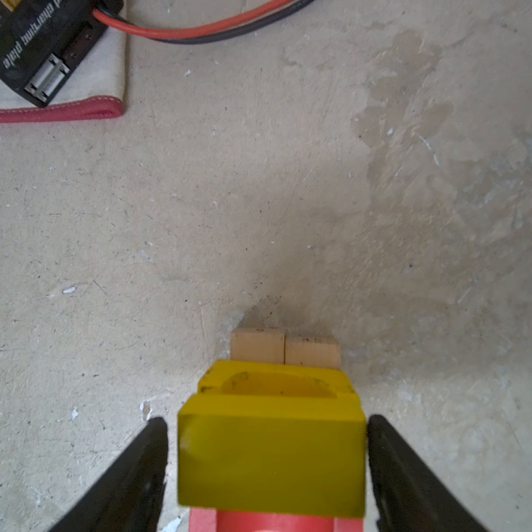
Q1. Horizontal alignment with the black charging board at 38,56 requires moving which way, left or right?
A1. left

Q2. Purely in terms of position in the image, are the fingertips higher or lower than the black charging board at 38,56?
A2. The fingertips are lower in the image.

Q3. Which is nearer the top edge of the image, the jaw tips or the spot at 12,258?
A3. The spot at 12,258 is nearer the top of the image than the jaw tips.

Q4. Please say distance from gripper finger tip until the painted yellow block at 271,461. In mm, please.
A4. approx 7 mm

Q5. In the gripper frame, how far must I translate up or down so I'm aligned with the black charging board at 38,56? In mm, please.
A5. Go 106 mm up.

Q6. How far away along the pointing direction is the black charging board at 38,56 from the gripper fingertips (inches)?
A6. Still 4.1 in.

